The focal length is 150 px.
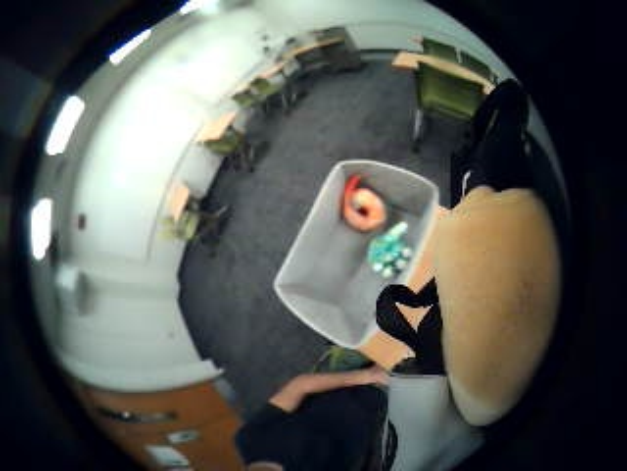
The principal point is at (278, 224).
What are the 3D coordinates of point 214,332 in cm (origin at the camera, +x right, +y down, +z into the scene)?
(-83.5, 139.7, 161.9)

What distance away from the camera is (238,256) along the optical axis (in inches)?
67.23

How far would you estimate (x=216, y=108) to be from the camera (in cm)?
208.3

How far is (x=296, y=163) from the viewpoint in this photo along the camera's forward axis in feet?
5.321

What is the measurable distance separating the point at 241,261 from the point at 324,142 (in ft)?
5.321

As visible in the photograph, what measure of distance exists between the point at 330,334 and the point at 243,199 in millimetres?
1856

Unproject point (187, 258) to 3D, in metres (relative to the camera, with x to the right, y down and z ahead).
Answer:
(-1.603, 0.568, 2.377)

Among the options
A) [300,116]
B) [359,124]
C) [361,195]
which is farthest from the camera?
[300,116]

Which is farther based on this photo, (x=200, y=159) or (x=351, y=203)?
(x=200, y=159)

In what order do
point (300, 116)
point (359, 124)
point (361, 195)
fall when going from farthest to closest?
1. point (300, 116)
2. point (359, 124)
3. point (361, 195)

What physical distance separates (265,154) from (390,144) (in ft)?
5.024

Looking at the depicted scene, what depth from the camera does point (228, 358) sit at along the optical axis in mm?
1403

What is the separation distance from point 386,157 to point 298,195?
0.905m

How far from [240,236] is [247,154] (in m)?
1.247

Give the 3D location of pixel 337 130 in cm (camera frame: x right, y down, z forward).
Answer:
(66.5, -107.1, 146.1)

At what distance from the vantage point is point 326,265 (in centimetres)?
42.5

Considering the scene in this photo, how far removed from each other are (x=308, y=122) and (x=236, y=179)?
1297 mm

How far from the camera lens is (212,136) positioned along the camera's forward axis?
5.356ft

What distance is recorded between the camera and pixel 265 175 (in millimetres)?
1837

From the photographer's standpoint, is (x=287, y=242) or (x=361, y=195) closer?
(x=361, y=195)

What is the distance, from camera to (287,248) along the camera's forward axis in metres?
1.392

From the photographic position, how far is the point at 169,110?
1.621 meters

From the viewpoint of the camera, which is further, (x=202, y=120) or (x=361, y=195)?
(x=202, y=120)
